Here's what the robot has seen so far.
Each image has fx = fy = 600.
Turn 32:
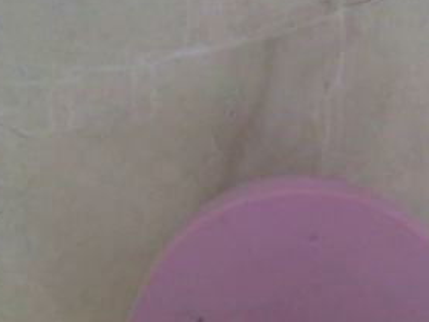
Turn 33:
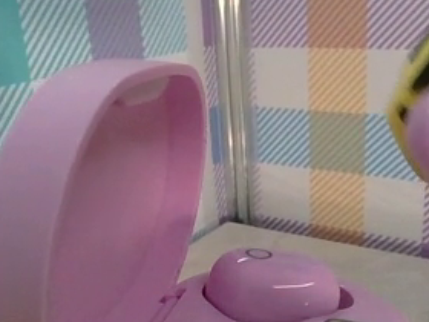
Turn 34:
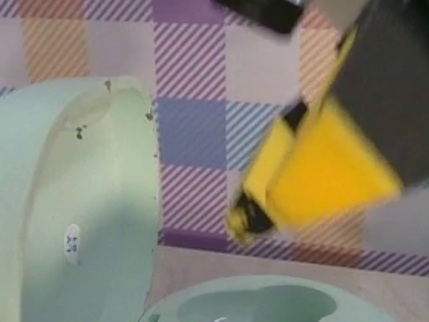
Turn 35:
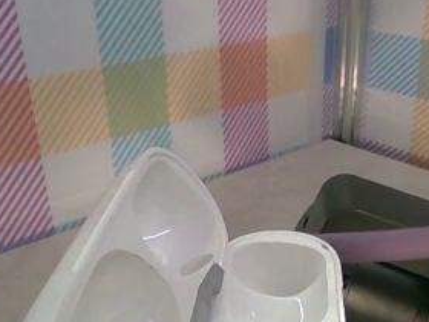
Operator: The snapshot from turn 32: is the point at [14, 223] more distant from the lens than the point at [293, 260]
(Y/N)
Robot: Y
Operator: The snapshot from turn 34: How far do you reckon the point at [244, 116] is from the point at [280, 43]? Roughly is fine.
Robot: ~0.10 m
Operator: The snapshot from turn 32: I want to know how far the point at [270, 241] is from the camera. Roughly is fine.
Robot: ~0.06 m
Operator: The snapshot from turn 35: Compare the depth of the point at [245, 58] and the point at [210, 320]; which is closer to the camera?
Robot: The point at [210, 320]
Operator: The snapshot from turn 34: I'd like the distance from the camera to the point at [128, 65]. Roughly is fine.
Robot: ~0.76 m
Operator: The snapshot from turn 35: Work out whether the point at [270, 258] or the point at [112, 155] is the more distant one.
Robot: The point at [112, 155]
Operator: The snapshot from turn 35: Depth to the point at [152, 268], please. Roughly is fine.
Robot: ~0.08 m
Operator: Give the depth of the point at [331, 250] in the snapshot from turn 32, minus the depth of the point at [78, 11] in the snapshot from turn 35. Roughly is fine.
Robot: -0.62 m
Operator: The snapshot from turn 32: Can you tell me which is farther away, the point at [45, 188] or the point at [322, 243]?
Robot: The point at [45, 188]
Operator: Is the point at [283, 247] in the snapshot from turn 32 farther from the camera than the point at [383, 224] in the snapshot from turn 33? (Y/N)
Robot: N
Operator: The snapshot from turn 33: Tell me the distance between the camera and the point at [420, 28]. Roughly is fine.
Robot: ~0.76 m
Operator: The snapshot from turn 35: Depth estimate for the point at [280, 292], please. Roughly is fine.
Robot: ~0.10 m
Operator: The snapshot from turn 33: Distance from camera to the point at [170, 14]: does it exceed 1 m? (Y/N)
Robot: N
